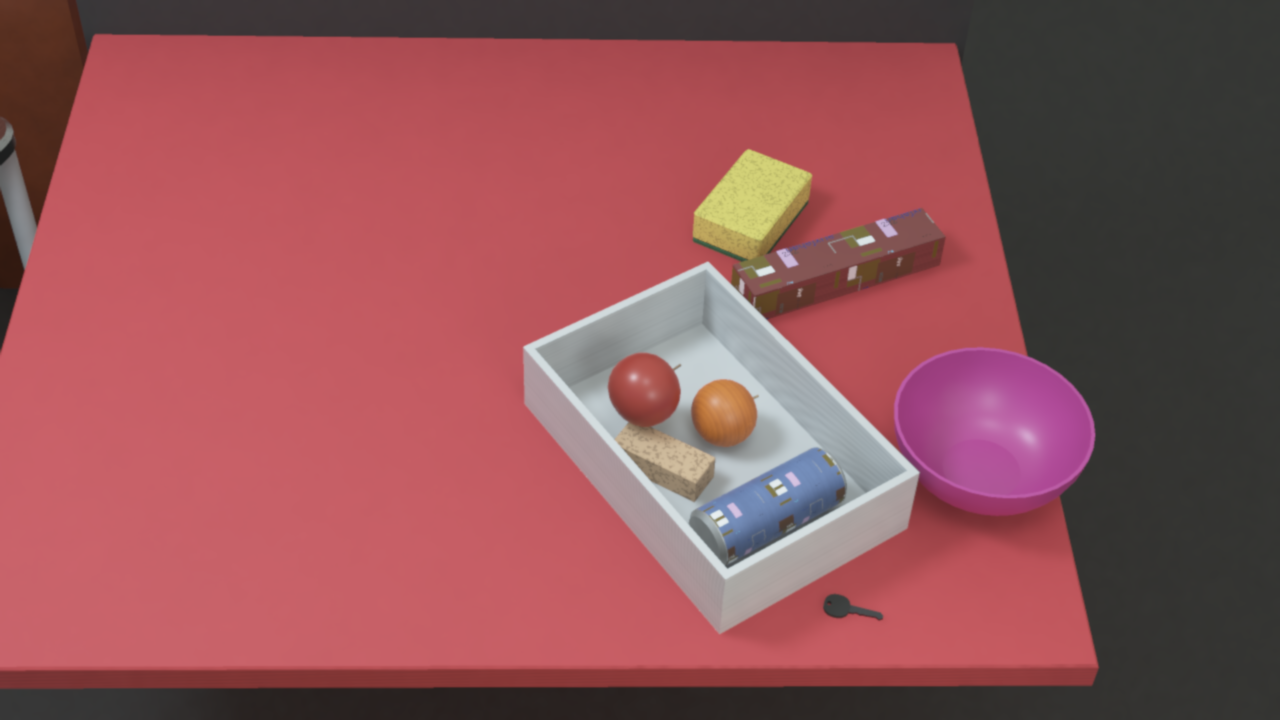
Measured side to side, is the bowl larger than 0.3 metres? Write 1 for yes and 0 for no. 0
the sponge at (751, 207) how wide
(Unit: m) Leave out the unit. 0.08
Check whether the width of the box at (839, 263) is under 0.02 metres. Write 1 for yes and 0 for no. 0
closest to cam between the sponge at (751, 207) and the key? key
